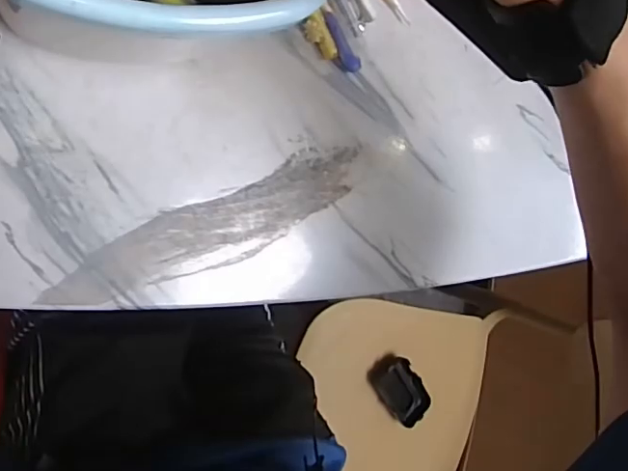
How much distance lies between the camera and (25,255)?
0.978ft

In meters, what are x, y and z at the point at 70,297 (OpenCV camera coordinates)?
(-0.133, 0.038, 0.313)

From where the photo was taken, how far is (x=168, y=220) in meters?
0.334

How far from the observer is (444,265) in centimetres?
43.1

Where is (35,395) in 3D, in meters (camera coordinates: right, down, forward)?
(-0.211, 0.138, 0.433)

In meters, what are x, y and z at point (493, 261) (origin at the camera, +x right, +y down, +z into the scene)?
(0.143, 0.025, 0.453)

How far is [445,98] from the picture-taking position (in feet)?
1.367

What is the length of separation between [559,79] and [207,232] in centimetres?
21.8

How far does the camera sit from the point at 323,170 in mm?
378

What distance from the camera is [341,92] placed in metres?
0.378

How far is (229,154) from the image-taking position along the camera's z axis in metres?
0.347

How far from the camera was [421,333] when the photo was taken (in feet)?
2.605

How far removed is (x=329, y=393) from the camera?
732 mm
